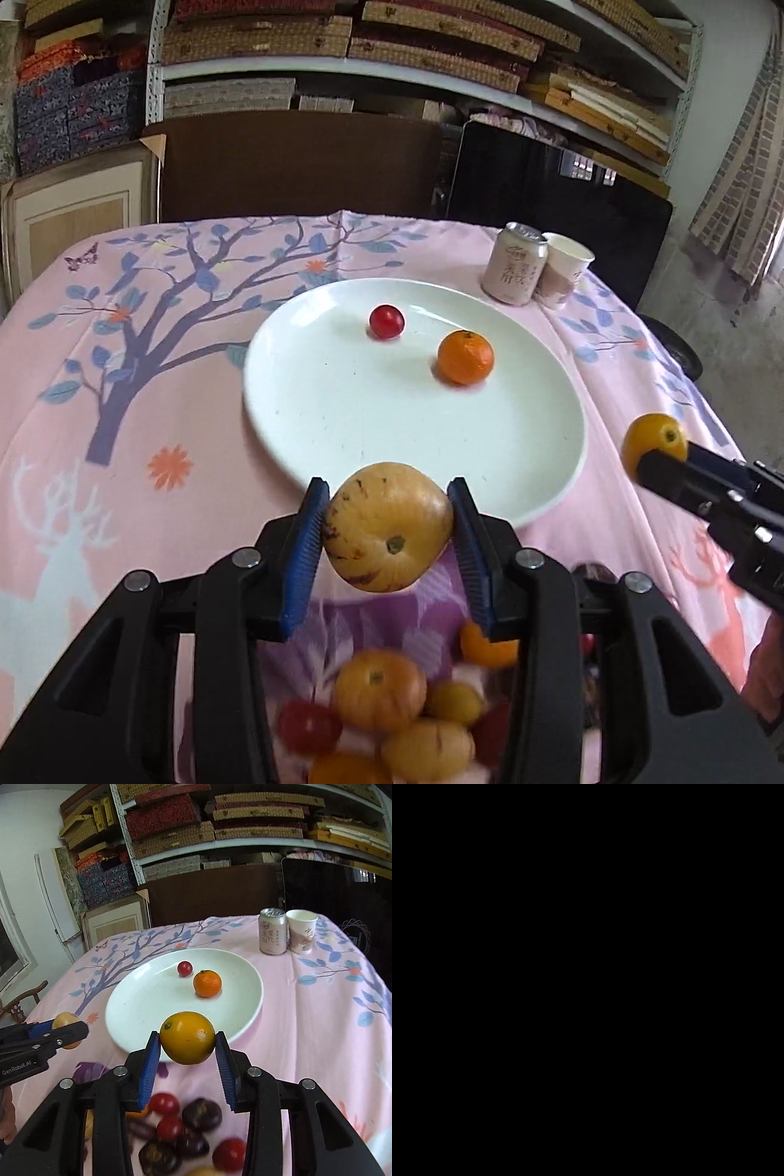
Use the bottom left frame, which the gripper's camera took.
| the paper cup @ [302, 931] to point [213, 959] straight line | 19.8 centimeters |
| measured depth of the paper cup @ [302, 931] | 32.7 centimeters |
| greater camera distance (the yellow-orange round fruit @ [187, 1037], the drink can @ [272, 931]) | the drink can |
